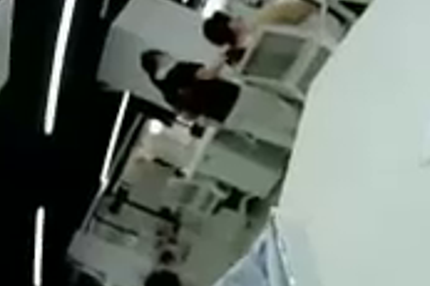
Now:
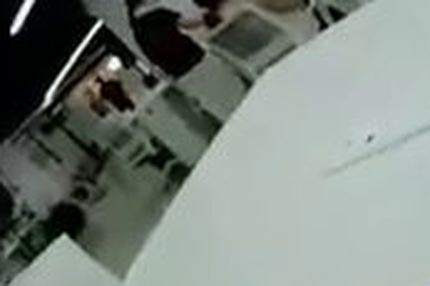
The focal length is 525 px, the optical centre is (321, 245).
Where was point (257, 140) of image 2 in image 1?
[337, 152]
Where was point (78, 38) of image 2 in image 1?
[112, 116]
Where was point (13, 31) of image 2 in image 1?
[48, 130]
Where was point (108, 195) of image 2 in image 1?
[193, 249]
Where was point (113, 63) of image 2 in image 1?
[154, 126]
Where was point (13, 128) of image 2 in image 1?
[81, 218]
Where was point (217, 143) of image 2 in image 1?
[293, 167]
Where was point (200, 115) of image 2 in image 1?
[257, 146]
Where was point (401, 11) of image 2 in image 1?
out of view
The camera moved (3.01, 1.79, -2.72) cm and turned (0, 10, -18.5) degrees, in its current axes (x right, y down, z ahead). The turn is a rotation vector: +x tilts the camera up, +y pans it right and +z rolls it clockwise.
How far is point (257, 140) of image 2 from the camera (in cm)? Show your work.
In image 1: (337, 152)
Lens distortion: small
Without the rotation = (337, 152) rotated by (0, -10, 18.5) degrees = (275, 147)
Parallax in x = 275 - 257 = 18 px
Pixels from centre = 275 - 321 = -46 px
Depth = (focal length * move right - pixels from centre * move ahead) / parallax = (525 * 3.01 - (-46) * (-2.72)) / 18 = (1580.25 - 125.12) / 18 = 1455.13 / 18 = 80.8 cm
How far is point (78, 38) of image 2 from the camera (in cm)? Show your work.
In image 1: (112, 116)
Lens distortion: too large to triangulate
Depth by eye: about 493.1 cm
